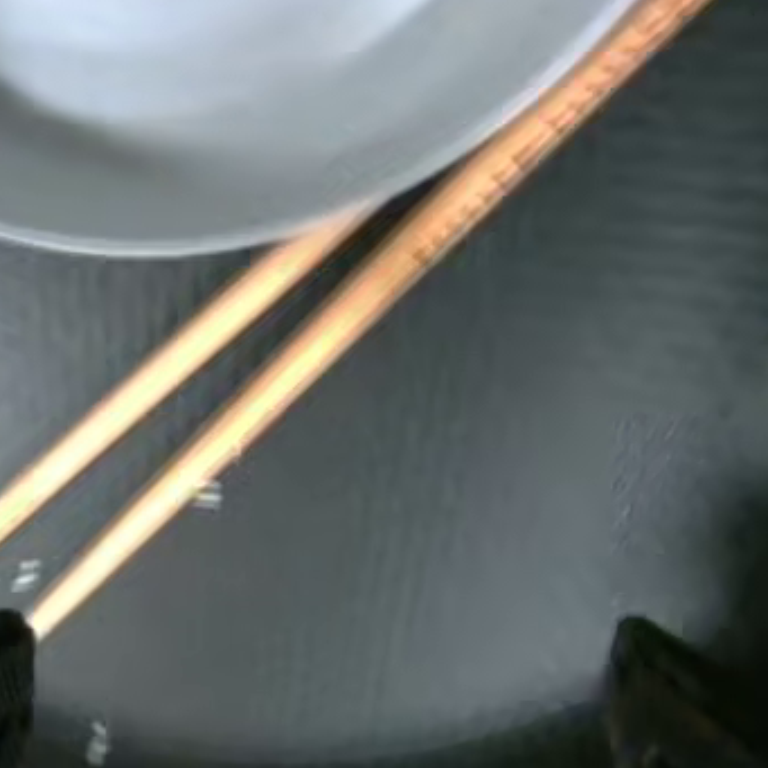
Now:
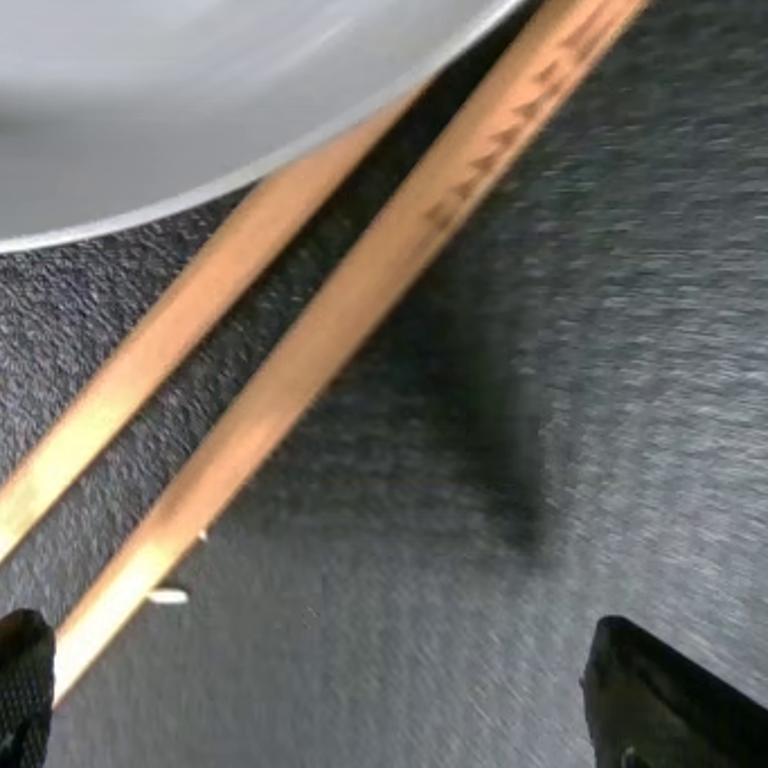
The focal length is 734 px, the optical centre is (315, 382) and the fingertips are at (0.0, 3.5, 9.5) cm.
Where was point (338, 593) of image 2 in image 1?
[330, 502]
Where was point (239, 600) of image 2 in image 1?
[256, 506]
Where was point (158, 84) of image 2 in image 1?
[227, 154]
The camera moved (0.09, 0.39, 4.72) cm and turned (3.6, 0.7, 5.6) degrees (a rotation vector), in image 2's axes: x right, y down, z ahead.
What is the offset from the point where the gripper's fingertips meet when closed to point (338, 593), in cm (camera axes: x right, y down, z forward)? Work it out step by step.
Match in image 1: (330, 502)
Lens distortion: small
With the camera's turn undone = (330, 502) rotated by (-3.6, -0.7, -5.6) degrees = (335, 548)
Parallax in y = 548 - 593 = -45 px
Pixels from centre = 548 - 382 = 166 px
Depth = (focal length * move down - pixels from centre * move ahead) / parallax = (734 * 0.39 - 166 * 4.72) / (-45) = (286.26 - 783.52) / (-45) = -497.26 / (-45) = 11.1 cm
Right of the camera = (x - centre x) * depth / focal length = (338 - 315) * 11.1 / 734 = 0.3 cm
Down from the camera = (y - centre y) * depth / focal length = (593 - 382) * 11.1 / 734 = 3.2 cm
From the fingertips = (right, down, depth) - fingertips = (0.3, 3.2, 11.1) - (0.0, 3.5, 9.5) = (0.3, -0.3, 1.6) cm
Between the fingers? no
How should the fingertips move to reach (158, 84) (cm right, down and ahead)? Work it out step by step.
Match in image 1: (227, 154)
Lens distortion: small
With the camera's turn undone = (227, 154) rotated by (-3.6, -0.7, -5.6) degrees = (200, 213)
Parallax in y = 213 - 84 = 129 px
Pixels from centre = 213 - 382 = -169 px
Depth = (focal length * move down - pixels from centre * move ahead) / parallax = (734 * 0.39 - (-169) * 4.72) / 129 = (286.26 - (-797.68)) / 129 = 1083.94 / 129 = 8.4 cm
Right of the camera = (x - centre x) * depth / focal length = (158 - 315) * 8.4 / 734 = -1.8 cm
Down from the camera = (y - centre y) * depth / focal length = (84 - 382) * 8.4 / 734 = -3.4 cm
From the fingertips = (right, down, depth) - fingertips = (-1.8, -3.4, 8.4) - (0.0, 3.5, 9.5) = (-1.8, -6.9, -1.1) cm
Between the fingers? no
